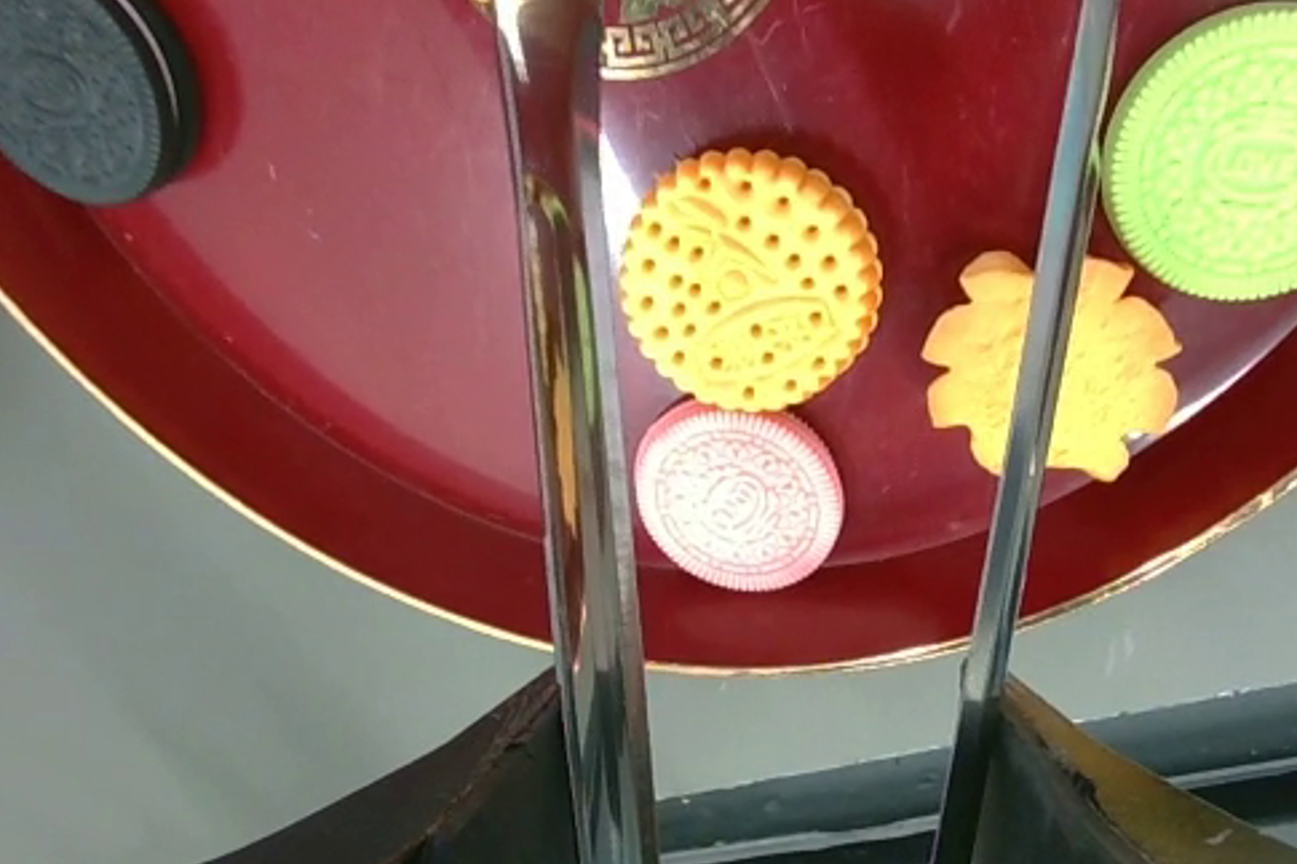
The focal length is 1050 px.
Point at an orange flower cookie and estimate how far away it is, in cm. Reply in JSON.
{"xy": [750, 258], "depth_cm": 18.4}
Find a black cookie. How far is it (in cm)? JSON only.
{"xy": [73, 68], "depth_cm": 19.1}
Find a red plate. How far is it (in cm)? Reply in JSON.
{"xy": [300, 316], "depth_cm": 22.7}
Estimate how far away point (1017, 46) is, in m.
0.17
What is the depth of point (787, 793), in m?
0.29
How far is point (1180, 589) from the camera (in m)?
0.22
